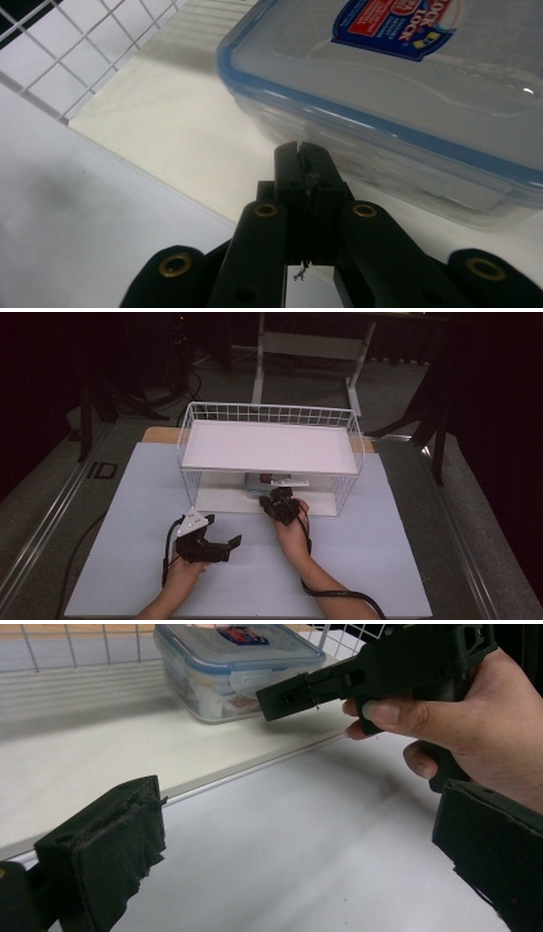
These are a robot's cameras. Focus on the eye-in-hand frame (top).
(1) What distance is the spot at [45, 241] from the camera at (inches)?
Solution: Approx. 6.6in
(2) Depth estimate for the spot at [302, 122], please. In inches, please.
Solution: Approx. 3.4in
(3) is the spot at [333, 239] further away than 2in from cam
Write 1 for yes and 0 for no.
Solution: 1
(4) What is the Euclidean distance between the spot at [204, 92] and the spot at [286, 90] (inches)?
Solution: Approx. 3.9in
(5) What's the depth of the spot at [286, 90] in this frame (inches)?
Solution: Approx. 3.7in
(6) How far from the camera would you say the spot at [204, 92] is (inches)?
Solution: Approx. 7.0in
(7) How far from the camera would you say the spot at [209, 243] is (inches)?
Solution: Approx. 5.6in
(8) Guess how far the spot at [404, 140] is from the lens. In inches, please.
Solution: Approx. 3.0in
